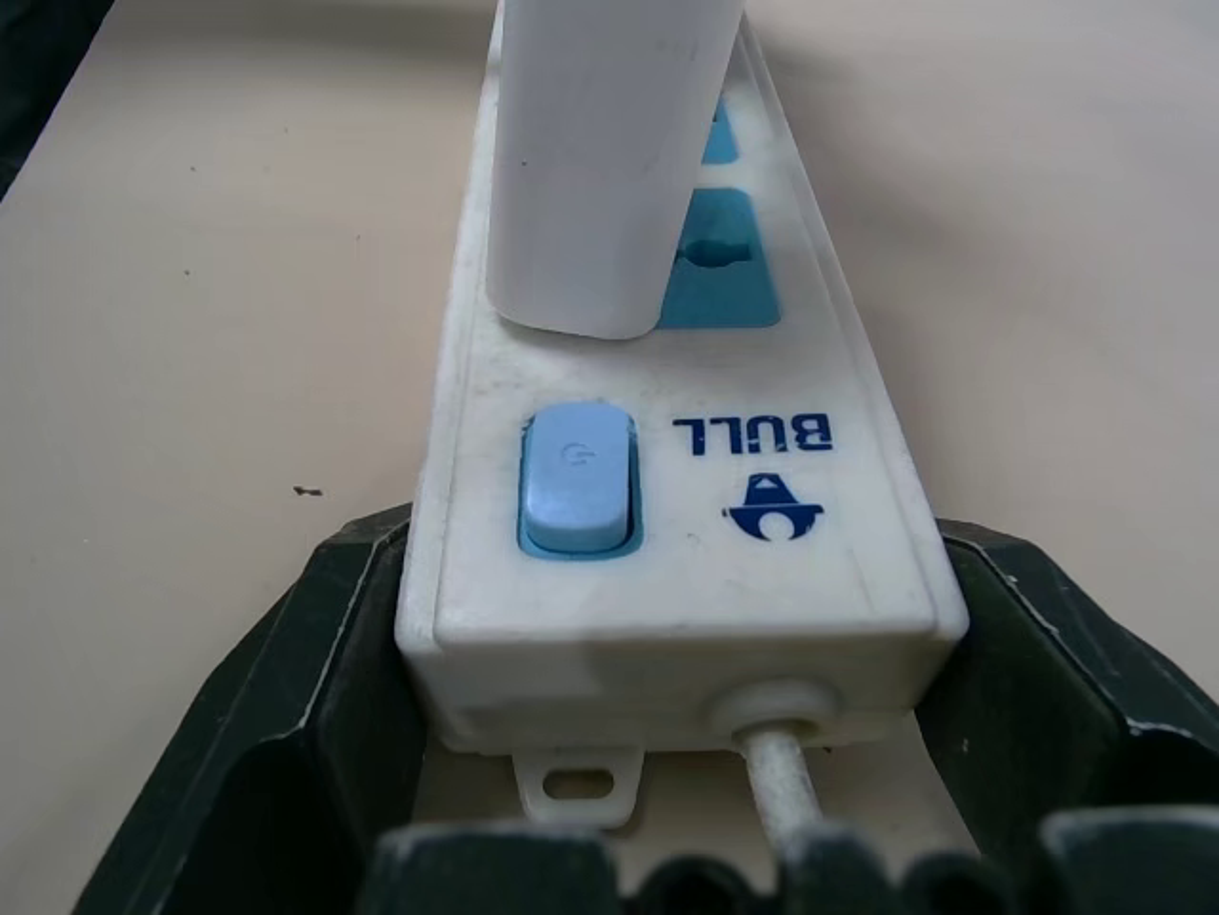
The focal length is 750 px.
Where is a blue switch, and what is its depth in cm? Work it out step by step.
Pixel: (578, 443)
Edges: (522, 478), (629, 478)
Size in the image = 629 - 522 = 107 px
True size ~ 1.1 cm
Distance = focal length * true size / size in the image = 750 * 1.1 / 107 = 7.7 cm
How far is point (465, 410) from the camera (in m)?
0.09
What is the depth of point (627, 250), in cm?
8.4
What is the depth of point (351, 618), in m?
0.07
